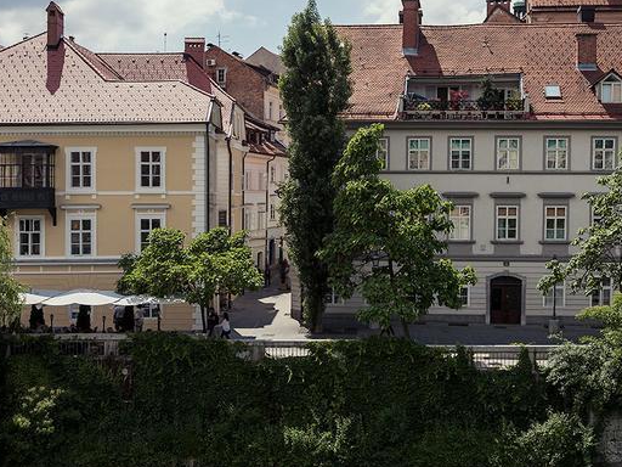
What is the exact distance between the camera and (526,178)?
25.3m

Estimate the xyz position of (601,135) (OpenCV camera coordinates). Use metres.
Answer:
(10.71, -3.59, 24.88)

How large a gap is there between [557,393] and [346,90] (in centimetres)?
1191

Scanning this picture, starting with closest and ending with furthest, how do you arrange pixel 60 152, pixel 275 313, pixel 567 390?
pixel 567 390, pixel 60 152, pixel 275 313

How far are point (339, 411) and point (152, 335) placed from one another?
5.40 metres

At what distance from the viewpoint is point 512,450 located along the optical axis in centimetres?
1724

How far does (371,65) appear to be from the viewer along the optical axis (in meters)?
28.1

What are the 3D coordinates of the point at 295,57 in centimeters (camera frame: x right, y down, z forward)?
(-48, -588, 2332)

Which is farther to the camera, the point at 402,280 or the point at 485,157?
the point at 485,157

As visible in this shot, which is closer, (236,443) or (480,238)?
(236,443)

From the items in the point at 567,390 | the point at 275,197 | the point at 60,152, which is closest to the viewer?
the point at 567,390

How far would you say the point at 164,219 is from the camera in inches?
972

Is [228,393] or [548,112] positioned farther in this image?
[548,112]

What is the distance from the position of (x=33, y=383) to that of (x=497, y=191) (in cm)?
1629

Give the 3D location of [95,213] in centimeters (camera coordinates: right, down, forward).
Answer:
(-733, -72, 2478)

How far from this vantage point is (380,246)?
777 inches

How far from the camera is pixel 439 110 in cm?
2569

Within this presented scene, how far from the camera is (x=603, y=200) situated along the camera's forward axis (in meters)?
20.9

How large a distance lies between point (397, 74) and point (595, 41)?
316 inches

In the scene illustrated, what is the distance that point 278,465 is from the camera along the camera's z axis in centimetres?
1764

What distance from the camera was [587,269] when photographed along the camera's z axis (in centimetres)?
2103

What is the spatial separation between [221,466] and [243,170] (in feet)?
58.8

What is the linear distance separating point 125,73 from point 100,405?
22.3 m
